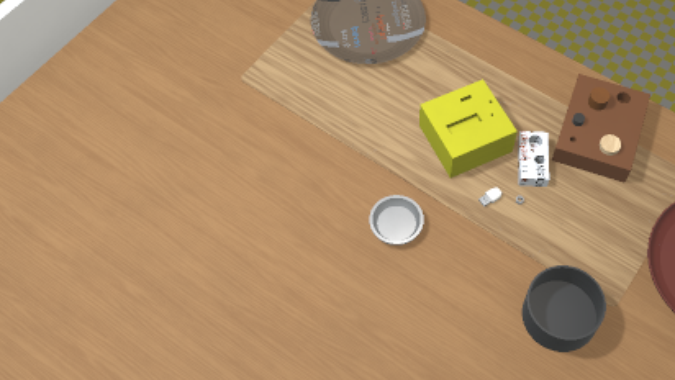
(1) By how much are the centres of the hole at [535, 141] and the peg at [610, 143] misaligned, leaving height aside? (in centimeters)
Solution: Approx. 9.4 centimeters
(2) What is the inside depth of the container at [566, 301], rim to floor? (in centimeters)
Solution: Approx. 4.1 centimeters
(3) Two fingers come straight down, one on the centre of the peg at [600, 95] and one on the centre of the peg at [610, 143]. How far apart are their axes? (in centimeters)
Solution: Approx. 6.9 centimeters
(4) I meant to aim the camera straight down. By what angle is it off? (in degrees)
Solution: Approx. 29 degrees
